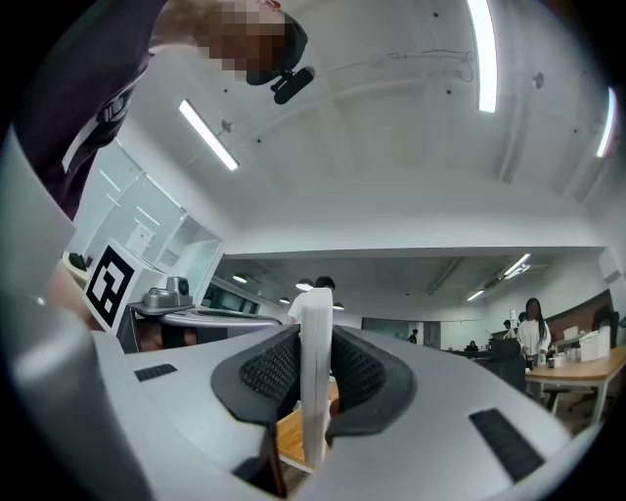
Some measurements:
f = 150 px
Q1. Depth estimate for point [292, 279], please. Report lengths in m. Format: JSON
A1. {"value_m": 5.44}

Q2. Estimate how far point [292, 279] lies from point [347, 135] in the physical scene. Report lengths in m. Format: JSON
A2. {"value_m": 4.72}

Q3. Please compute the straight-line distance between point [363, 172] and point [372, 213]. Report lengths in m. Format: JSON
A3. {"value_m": 0.98}

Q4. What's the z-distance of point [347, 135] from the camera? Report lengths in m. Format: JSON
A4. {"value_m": 1.95}

